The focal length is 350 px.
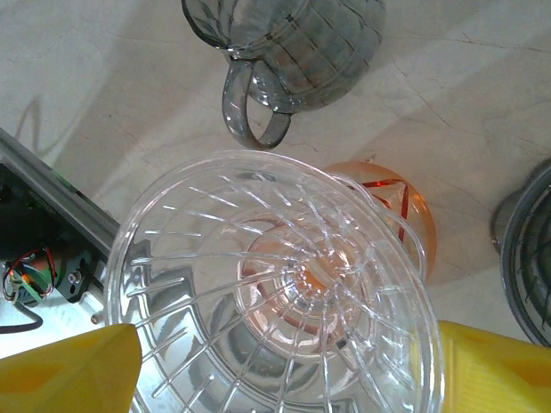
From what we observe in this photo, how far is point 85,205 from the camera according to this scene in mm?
362

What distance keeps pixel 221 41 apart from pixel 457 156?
156 millimetres

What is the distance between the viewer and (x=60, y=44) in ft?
1.183

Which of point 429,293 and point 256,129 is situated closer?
point 429,293

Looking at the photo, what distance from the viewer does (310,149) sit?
0.843 ft

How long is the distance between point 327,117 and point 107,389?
216 millimetres

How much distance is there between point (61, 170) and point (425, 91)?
0.362 m

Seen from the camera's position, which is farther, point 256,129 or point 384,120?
point 256,129

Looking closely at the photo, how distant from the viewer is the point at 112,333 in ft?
0.270

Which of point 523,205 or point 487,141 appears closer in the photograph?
point 523,205

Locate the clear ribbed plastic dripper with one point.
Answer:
(277, 288)

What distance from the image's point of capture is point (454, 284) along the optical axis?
22.3cm

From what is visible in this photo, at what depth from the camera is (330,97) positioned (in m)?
0.228

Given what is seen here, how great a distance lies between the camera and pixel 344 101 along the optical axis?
245 mm

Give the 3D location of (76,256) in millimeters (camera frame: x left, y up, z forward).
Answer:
(209, -53, 362)

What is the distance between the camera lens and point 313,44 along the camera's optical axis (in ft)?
0.599

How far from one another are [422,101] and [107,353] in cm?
22.1

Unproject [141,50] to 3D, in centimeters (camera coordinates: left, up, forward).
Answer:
(12.3, 14.2, 31.7)
